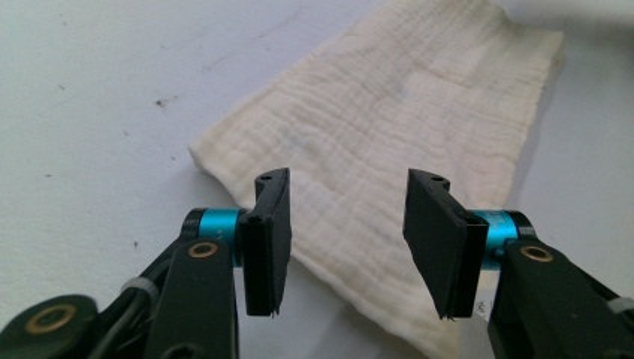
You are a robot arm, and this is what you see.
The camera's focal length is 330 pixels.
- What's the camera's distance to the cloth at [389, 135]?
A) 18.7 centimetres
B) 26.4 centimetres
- A) 18.7 centimetres
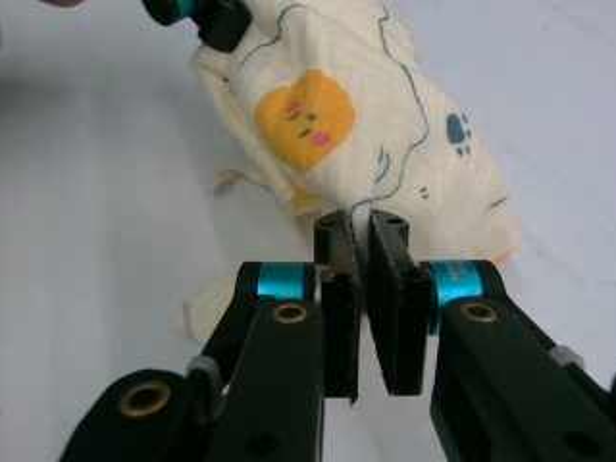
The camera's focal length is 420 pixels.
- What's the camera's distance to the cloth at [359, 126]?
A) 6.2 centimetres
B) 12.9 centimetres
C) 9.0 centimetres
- B) 12.9 centimetres
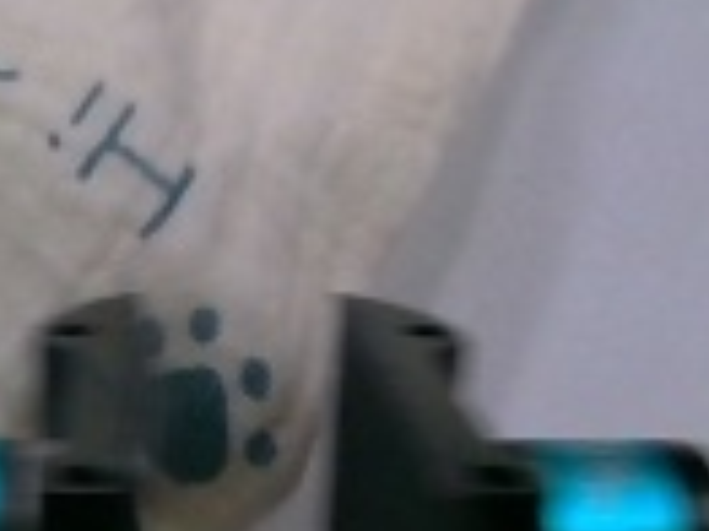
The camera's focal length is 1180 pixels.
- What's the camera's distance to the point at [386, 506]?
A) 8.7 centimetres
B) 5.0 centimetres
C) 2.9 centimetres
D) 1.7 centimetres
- A) 8.7 centimetres
